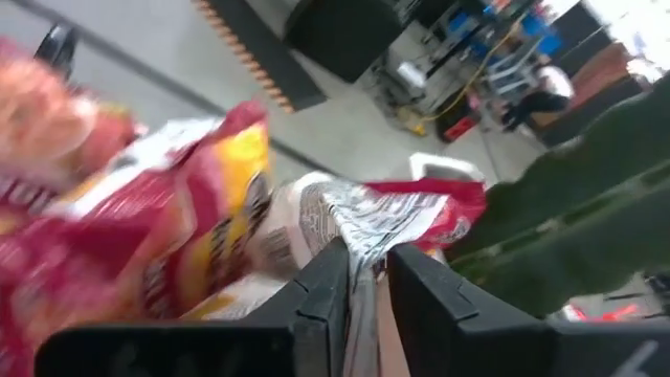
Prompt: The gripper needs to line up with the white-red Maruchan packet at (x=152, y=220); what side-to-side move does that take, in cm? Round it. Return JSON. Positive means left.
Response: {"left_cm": 8}

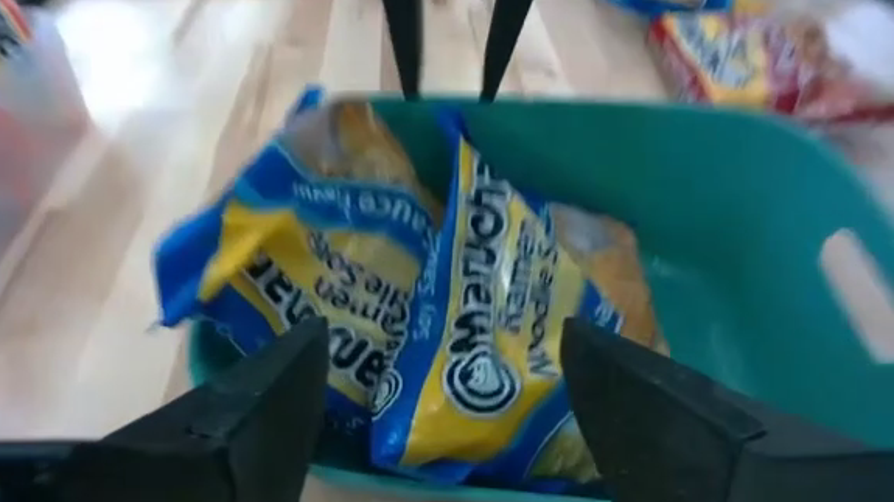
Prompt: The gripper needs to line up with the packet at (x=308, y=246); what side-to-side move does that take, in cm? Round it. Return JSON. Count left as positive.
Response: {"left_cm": 4}

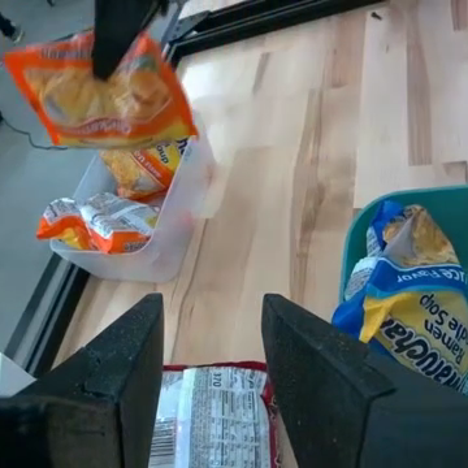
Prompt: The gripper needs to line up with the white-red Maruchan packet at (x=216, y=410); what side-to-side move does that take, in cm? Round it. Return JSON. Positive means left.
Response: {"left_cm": -2}

